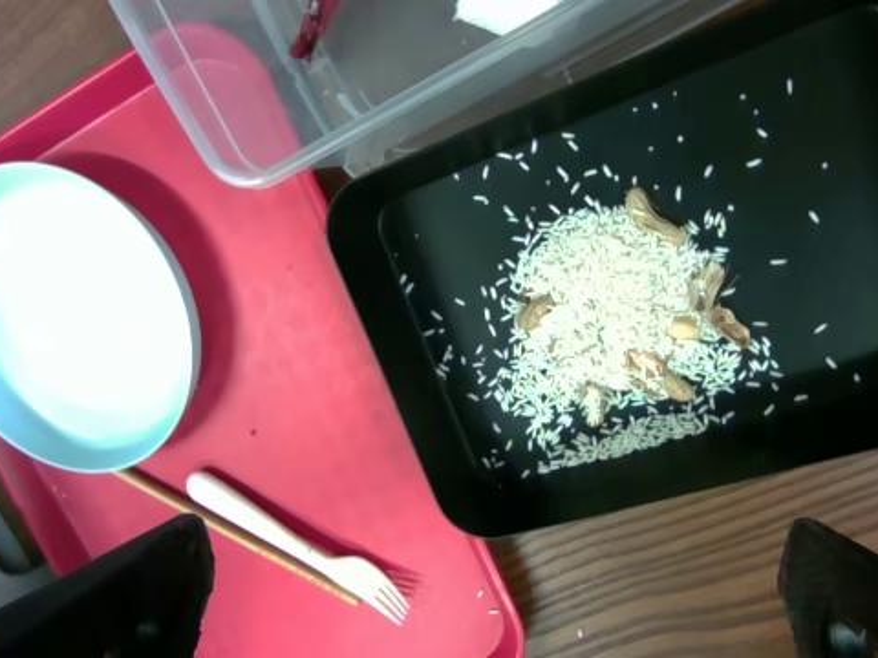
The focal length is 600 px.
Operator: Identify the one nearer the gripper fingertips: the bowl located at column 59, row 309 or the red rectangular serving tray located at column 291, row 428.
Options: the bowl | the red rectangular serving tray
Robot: the red rectangular serving tray
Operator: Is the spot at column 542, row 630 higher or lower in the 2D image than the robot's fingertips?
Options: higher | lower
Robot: lower
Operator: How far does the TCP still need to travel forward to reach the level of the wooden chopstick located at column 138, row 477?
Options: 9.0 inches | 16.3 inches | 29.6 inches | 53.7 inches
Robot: 9.0 inches
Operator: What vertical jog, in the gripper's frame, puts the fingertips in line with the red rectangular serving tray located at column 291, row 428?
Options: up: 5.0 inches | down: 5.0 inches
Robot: down: 5.0 inches
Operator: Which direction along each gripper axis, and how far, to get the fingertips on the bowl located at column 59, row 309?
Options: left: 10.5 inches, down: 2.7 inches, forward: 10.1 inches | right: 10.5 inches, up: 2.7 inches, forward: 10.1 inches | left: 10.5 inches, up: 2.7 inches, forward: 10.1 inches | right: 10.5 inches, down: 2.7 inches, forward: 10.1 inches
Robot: left: 10.5 inches, down: 2.7 inches, forward: 10.1 inches
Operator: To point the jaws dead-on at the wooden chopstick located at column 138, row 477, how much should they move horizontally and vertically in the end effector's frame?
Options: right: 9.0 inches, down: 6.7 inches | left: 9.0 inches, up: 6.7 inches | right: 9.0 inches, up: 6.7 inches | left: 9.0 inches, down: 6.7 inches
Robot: left: 9.0 inches, down: 6.7 inches
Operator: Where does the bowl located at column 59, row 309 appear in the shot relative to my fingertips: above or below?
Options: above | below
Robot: above
